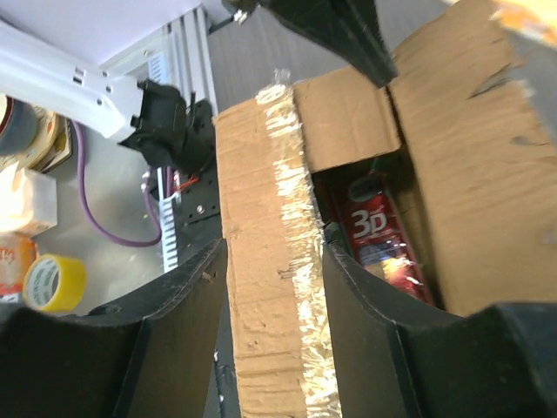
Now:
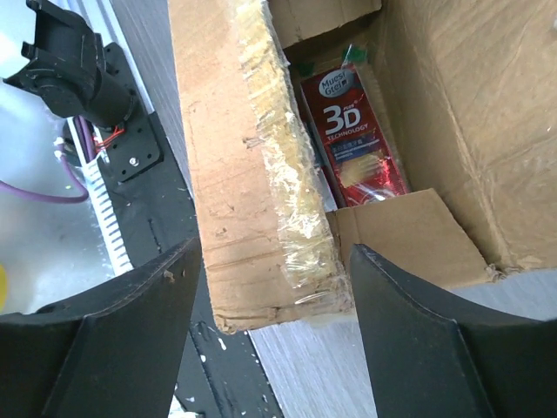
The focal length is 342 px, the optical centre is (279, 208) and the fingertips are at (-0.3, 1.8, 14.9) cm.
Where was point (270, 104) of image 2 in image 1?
[303, 249]
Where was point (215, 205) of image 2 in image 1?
[249, 320]
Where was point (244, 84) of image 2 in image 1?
[284, 228]
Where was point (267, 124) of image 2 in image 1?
[299, 264]
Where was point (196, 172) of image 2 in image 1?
[233, 289]
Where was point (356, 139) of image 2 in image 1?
[381, 243]
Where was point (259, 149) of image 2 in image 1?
[292, 281]
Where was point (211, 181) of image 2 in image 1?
[246, 299]
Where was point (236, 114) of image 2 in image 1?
[273, 249]
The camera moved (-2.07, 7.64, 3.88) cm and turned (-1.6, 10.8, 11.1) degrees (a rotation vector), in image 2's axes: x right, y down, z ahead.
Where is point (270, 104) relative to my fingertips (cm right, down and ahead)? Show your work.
Same point in image 1: (303, 249)
Lens distortion: small
Without the rotation = (303, 249) rotated by (1.6, -10.8, -11.1) degrees = (245, 240)
Disparity in y = 240 - 104 = 136 px
Pixels from centre = 240 - 208 = 32 px
Depth = (focal length * move down - pixels from centre * move ahead) / disparity = (342 * 7.64 - 32 * 3.88) / 136 = (2612.88 - 124.16) / 136 = 2488.72 / 136 = 18.3 cm
Right of the camera = (x - centre x) * depth / focal length = (270 - 279) * 18.3 / 342 = -0.5 cm
Down from the camera = (y - centre y) * depth / focal length = (104 - 208) * 18.3 / 342 = -5.6 cm
From the fingertips = (right, down, depth) - fingertips = (-0.5, -5.6, 18.3) - (-0.3, 1.8, 14.9) = (-0.2, -7.4, 3.4) cm
If I closed now, would that point be between the fingertips? no
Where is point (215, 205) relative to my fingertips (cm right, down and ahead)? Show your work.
Same point in image 1: (249, 320)
Lens distortion: small
Without the rotation = (249, 320) rotated by (1.6, -10.8, -11.1) degrees = (205, 323)
Disparity in y = 323 - 205 = 118 px
Pixels from centre = 323 - 208 = 115 px
Depth = (focal length * move down - pixels from centre * move ahead) / disparity = (342 * 7.64 - 115 * 3.88) / 118 = (2612.88 - 446.2) / 118 = 2166.68 / 118 = 18.4 cm
Right of the camera = (x - centre x) * depth / focal length = (215 - 279) * 18.4 / 342 = -3.4 cm
Down from the camera = (y - centre y) * depth / focal length = (205 - 208) * 18.4 / 342 = -0.2 cm
From the fingertips = (right, down, depth) - fingertips = (-3.4, -0.2, 18.4) - (-0.3, 1.8, 14.9) = (-3.1, -2.0, 3.5) cm
If I closed now, would that point be between the fingertips? no
